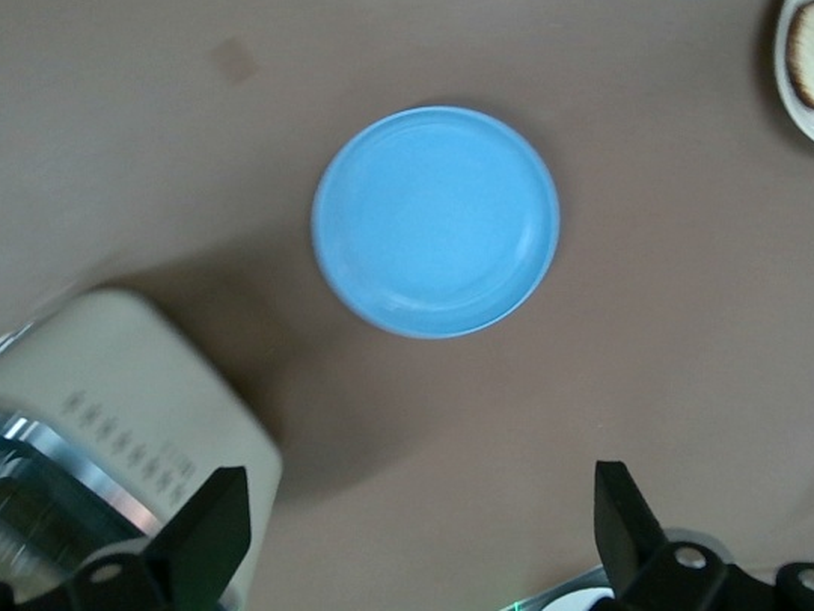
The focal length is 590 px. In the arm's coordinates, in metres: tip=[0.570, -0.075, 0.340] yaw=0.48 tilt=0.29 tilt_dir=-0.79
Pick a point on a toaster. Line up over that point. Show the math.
Toaster: at (112, 408)
Where the gripper would land: (413, 184)
Error right in the image: about -0.207 m
Error up in the image: about -0.112 m
Image right, in the arm's axes = (cos(yaw), sin(yaw)) = (cos(0.48), sin(0.48)) = (0.887, 0.462)
Image up, in the arm's axes = (-sin(yaw), cos(yaw)) = (-0.462, 0.887)
Move = error right * image right + error up * image up = -0.207 * (0.887, 0.462) + (-0.112) * (-0.462, 0.887) = (-0.132, -0.195) m
New position = tip + move = (0.570, -0.075) + (-0.132, -0.195) = (0.438, -0.270) m
Distance to move = sqrt((-0.132)^2 + (-0.195)^2) = 0.235 m
Lined up before moving (within 0.02 m)? 0.235 >= 0.02, so no
